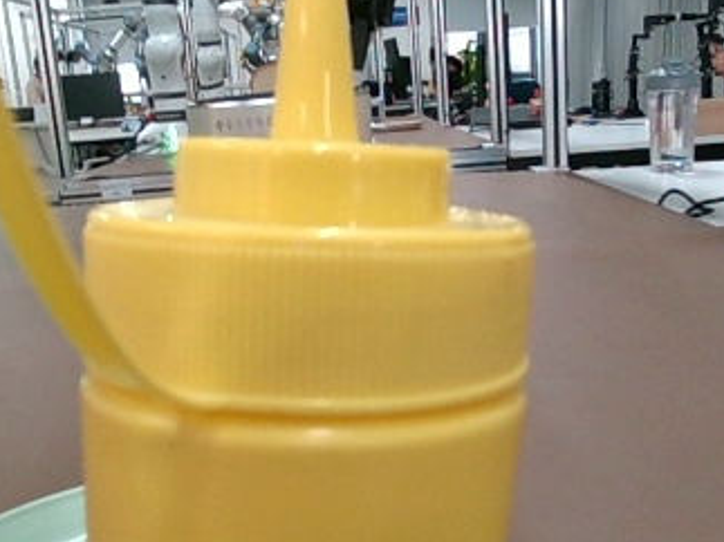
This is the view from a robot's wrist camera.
How far is pixel [158, 466] from where the picture was taken?
(a) 3.9 inches
(b) 6.7 inches
(c) 2.3 inches
(d) 1.3 inches
(a) 3.9 inches
Judging by depth only, is pixel [561, 451] nearer to the viewer than pixel [644, 195]?
(a) No
(b) Yes
(b) Yes
Am I right that pixel [680, 75] is closer to the camera than pixel [310, 39], or not?
(a) No
(b) Yes
(a) No
I want to know how far pixel [227, 491] is from the camera.
(a) 2.2 inches
(b) 3.8 inches
(b) 3.8 inches
Estimate the camera's range to pixel [438, 525].
(a) 11.7 inches
(b) 6.9 inches
(c) 4.0 inches
(d) 2.3 inches
(c) 4.0 inches
What is the distance between pixel [227, 491] and pixel [438, 525], measured point to point?
(a) 1.8 inches
(b) 1.0 inches
(c) 0.5 inches
(d) 3.2 inches
(b) 1.0 inches
